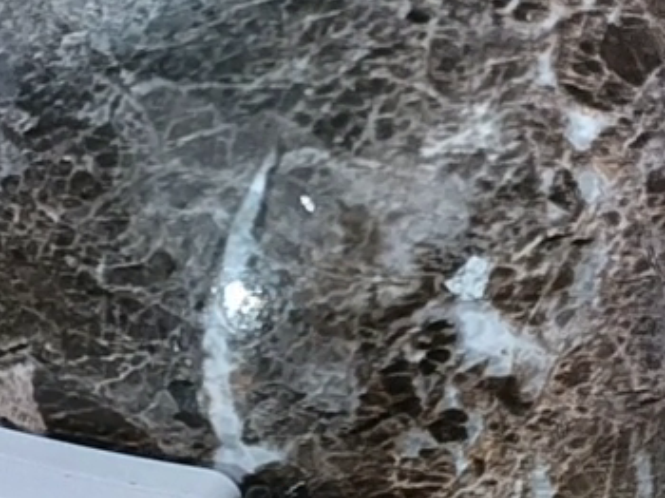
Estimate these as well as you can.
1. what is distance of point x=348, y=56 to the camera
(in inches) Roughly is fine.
3 in
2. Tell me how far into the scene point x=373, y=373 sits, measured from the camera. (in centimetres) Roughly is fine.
9 cm
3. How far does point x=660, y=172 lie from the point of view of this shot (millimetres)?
78 mm
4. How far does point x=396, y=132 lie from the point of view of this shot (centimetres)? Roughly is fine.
8 cm
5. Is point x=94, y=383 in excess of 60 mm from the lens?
Yep
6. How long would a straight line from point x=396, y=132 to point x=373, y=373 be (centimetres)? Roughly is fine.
3 cm
